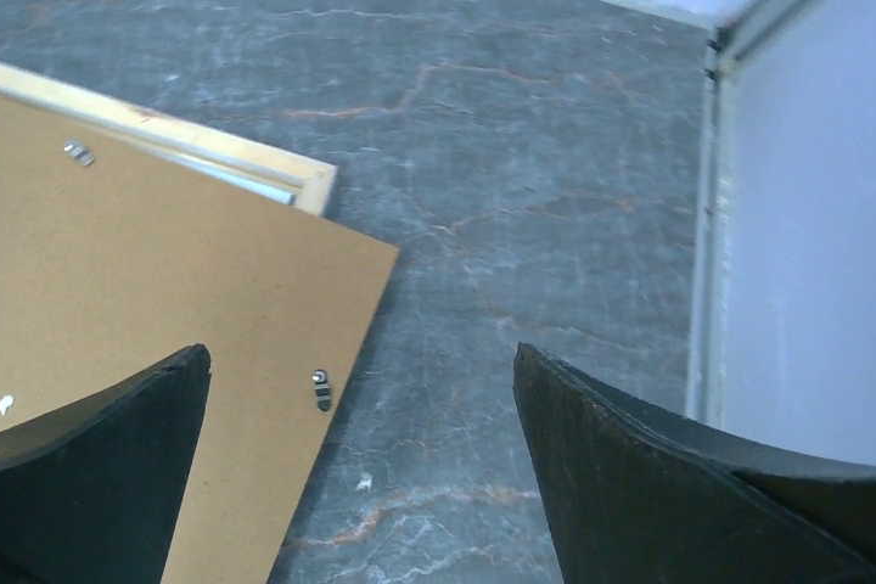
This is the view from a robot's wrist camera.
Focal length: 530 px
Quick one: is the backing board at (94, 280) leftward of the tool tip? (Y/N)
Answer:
Y.
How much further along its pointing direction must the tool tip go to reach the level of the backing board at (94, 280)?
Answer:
About 11.7 cm.
